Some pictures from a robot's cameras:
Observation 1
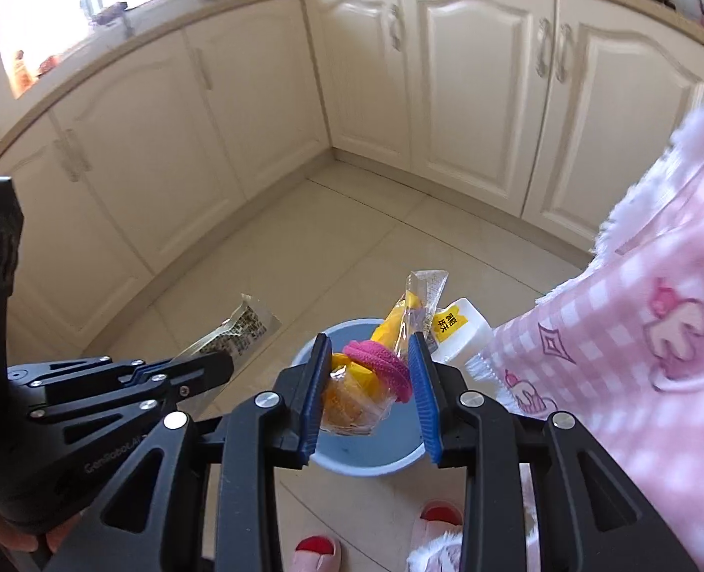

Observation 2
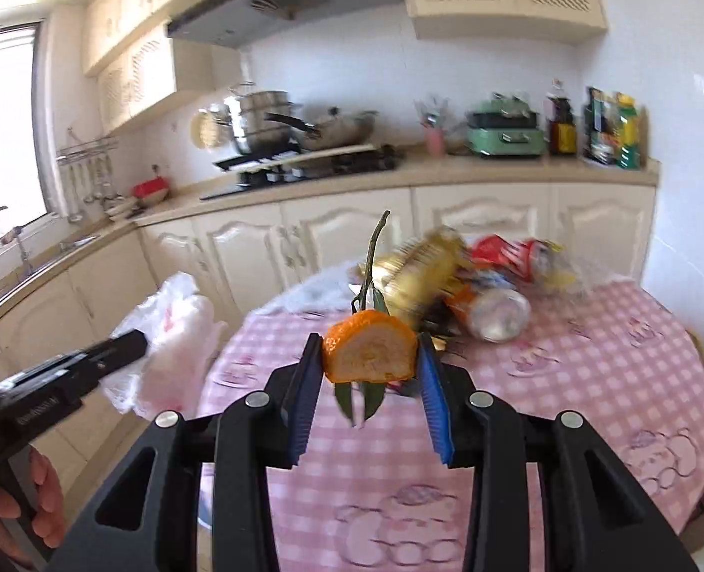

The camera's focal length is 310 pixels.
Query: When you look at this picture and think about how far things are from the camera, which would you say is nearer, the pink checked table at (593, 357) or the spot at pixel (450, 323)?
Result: pink checked table at (593, 357)
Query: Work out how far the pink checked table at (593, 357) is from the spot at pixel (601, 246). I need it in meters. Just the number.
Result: 0.746
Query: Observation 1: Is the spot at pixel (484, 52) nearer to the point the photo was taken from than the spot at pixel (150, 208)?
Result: Yes.
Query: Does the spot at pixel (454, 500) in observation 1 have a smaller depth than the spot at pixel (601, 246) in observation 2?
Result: Yes.
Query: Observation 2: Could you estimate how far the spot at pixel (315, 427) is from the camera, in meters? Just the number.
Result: 0.245
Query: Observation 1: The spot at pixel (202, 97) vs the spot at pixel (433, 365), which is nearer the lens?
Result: spot at pixel (433, 365)
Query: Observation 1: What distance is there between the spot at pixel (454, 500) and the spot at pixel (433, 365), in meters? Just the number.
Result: 0.608
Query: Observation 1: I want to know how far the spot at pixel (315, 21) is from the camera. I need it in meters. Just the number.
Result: 0.748
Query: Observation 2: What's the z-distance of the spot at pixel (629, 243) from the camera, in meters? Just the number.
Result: 0.684
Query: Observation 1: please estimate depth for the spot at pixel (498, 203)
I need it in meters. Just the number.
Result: 0.838
